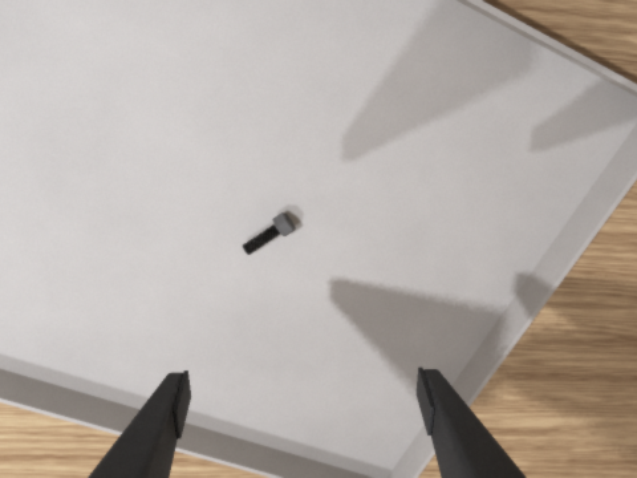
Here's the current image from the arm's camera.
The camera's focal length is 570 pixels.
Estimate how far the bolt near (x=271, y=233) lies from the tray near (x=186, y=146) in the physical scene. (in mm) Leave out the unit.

53

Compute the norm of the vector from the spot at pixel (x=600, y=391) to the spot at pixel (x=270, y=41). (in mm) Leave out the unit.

266

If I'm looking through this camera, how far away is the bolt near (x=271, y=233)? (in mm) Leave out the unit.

256

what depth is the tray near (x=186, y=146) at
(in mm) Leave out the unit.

242

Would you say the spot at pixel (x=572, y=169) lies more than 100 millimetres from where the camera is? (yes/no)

Yes

